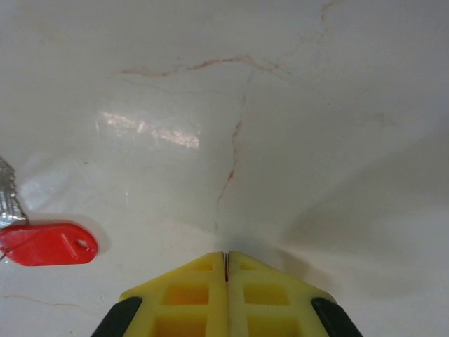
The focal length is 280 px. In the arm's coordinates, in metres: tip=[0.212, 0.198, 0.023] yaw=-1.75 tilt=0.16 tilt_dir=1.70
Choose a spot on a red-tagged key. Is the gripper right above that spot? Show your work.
Red-tagged key: pixel (45, 243)
Spot straight below the gripper: (231, 243)
Offset right in the image ~ -0.081 m
Offset up in the image ~ -0.012 m
Image right, in the arm's axes = (cos(yaw), sin(yaw)) = (cos(-1.75), sin(-1.75)) = (-0.178, -0.984)
Image up, in the arm's axes = (-sin(yaw), cos(yaw)) = (0.984, -0.178)
Move = offset right * image right + offset up * image up = -0.081 * (-0.178, -0.984) + (-0.012) * (0.984, -0.178) = (0.003, 0.082) m
Goal = tip + move = (0.212, 0.198) + (0.003, 0.082) = (0.215, 0.280) m
Length of the move = sqrt(0.003**2 + 0.082**2) = 0.082 m
Lined up (within 0.02 m)? 0.082 >= 0.02, so no
